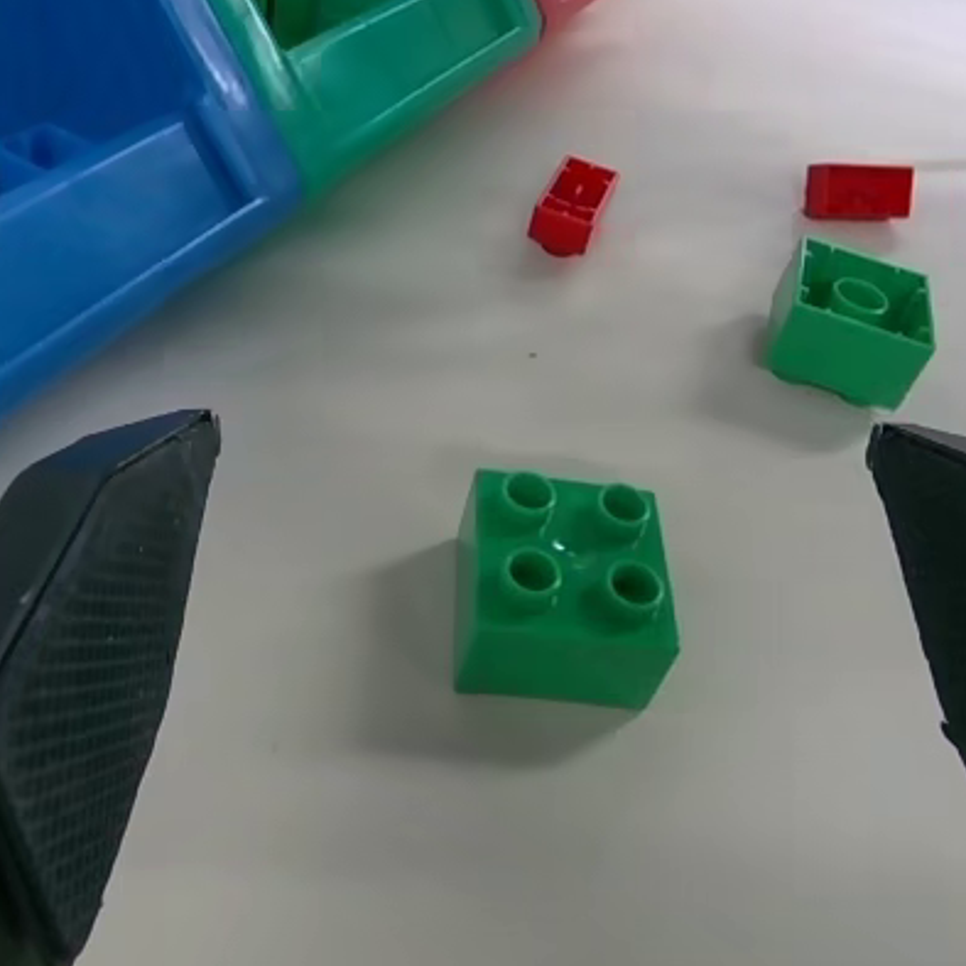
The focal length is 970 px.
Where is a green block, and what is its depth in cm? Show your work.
Location: (562, 574)
Opposite edges: (559, 699), (579, 484)
Size in pixels = sqrt((579 - 559)^2 + (699 - 484)^2) = 216 px
Actual size ≈ 3.6 cm
Depth = focal length * actual size / size in pixels = 970 * 3.6 / 216 = 16.2 cm
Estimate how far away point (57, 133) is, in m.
0.198
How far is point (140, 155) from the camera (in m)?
0.165
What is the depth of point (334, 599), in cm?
16.7
